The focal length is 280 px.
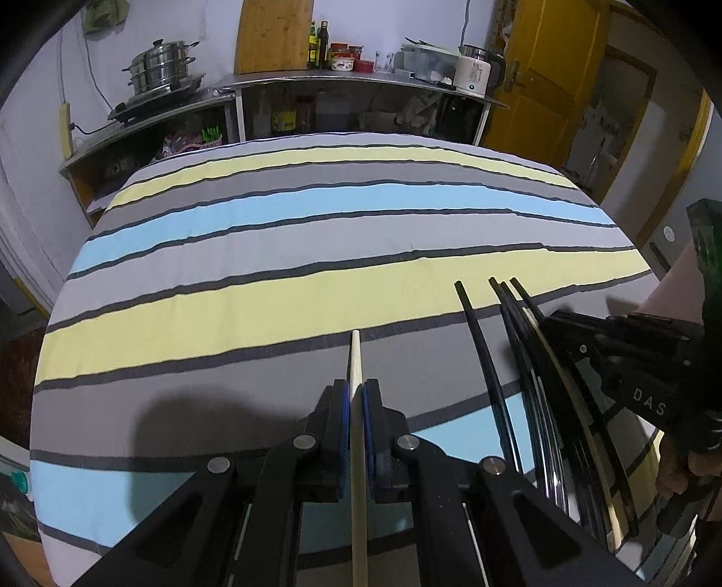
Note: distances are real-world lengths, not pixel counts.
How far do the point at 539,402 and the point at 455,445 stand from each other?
0.201ft

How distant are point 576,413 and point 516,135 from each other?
159.3 centimetres

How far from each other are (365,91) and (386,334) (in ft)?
4.451

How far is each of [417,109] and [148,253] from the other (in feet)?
4.546

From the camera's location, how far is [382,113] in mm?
1080

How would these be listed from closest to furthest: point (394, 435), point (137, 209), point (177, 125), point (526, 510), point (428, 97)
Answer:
point (526, 510), point (394, 435), point (137, 209), point (177, 125), point (428, 97)

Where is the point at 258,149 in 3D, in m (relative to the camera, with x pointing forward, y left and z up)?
(0.280, 0.121, 0.204)

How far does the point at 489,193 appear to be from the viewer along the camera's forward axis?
26.1cm

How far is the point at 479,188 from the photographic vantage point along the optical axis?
26.2 centimetres

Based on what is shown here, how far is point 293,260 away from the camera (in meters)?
0.171

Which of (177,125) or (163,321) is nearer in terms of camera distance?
(163,321)

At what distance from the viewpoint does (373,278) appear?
16.9 cm

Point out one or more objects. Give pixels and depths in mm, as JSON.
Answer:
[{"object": "single wooden chopstick", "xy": [354, 356], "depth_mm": 137}]

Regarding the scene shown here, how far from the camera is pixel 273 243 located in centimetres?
17.9

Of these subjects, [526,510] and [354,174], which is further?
[354,174]

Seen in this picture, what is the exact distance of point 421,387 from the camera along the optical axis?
13.2 cm

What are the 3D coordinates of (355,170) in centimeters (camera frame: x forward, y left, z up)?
(25.1, 0.2, 14.5)

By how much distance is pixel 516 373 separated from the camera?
0.462 feet
